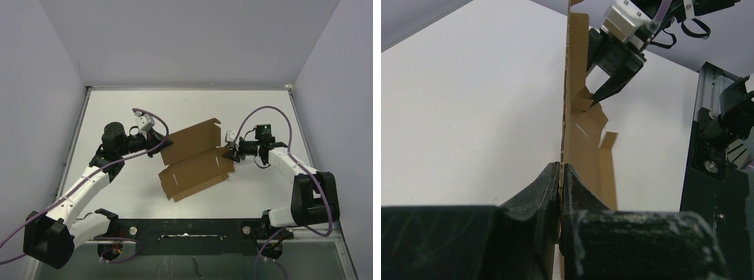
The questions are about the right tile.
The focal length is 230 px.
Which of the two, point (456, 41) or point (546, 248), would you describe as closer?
point (546, 248)

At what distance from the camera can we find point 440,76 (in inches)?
19.17

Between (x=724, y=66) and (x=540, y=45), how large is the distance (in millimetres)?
544

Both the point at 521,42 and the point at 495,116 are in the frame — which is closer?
the point at 495,116

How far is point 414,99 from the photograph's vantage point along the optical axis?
1.456ft

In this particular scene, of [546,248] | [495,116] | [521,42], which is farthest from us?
[521,42]

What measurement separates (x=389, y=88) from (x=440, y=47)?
15.5cm

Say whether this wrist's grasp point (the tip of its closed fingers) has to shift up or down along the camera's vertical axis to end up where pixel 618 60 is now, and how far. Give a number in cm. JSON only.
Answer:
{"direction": "up", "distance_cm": 13.6}

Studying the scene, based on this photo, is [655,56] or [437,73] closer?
[437,73]

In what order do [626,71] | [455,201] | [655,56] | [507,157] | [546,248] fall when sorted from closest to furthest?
[546,248]
[626,71]
[455,201]
[507,157]
[655,56]

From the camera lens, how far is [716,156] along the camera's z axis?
1.650 ft

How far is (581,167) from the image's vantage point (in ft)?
1.26

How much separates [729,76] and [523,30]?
62.5 centimetres

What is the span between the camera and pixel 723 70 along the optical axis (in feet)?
2.24

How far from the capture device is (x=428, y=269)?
29mm

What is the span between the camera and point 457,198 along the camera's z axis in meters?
0.36

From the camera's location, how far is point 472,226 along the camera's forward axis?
3.3 centimetres

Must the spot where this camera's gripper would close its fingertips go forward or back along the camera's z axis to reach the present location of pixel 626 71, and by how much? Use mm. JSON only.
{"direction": "forward", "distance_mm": 172}

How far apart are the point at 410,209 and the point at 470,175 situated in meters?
0.38

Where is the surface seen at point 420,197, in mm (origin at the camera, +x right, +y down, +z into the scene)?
(-231, 86, 350)

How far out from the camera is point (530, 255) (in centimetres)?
6.0

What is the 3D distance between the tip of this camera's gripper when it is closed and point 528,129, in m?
0.32

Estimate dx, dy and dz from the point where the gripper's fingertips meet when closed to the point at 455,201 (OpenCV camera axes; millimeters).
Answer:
(-176, 77, 206)

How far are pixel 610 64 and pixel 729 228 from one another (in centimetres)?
36.8

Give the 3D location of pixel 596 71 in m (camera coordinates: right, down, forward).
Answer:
(0.066, -0.182, 0.588)

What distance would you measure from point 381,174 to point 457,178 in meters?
0.12

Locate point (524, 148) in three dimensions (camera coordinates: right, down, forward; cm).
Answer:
(-8.5, 1.1, 43.0)
